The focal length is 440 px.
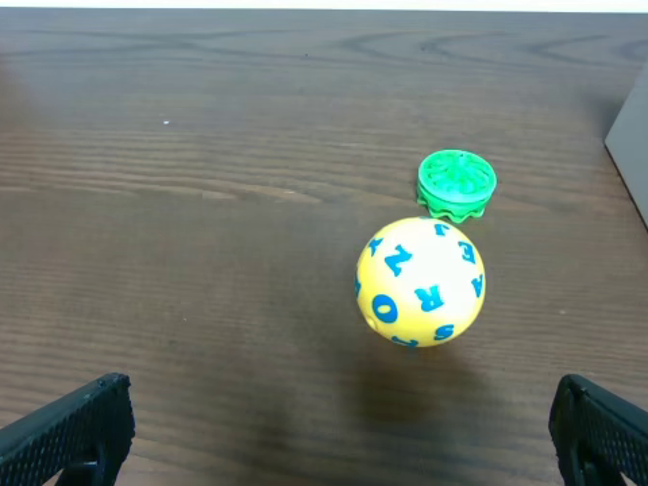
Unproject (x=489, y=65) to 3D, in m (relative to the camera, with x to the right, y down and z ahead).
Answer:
(0.168, -0.180, 0.438)

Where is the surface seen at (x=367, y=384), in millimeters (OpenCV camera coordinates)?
(23, 73, 225)

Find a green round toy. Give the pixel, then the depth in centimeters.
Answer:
[455, 184], 28.9 centimeters

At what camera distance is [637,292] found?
0.254 m

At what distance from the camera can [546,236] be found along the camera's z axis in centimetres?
28.5

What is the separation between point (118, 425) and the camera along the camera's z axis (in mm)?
92

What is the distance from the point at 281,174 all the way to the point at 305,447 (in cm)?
20.0

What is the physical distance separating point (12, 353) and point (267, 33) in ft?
1.359

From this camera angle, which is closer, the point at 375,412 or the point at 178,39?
the point at 375,412

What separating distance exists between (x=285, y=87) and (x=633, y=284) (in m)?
0.330

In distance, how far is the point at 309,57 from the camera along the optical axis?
1.517 ft

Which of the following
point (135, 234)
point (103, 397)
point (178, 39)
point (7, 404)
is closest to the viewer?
point (103, 397)

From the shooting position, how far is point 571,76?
1.378 ft

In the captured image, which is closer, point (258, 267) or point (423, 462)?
point (423, 462)

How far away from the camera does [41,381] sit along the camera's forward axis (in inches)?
9.22

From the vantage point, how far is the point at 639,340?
233 millimetres

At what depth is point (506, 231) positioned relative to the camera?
28.9 cm

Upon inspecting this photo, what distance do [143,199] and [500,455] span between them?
0.281 metres
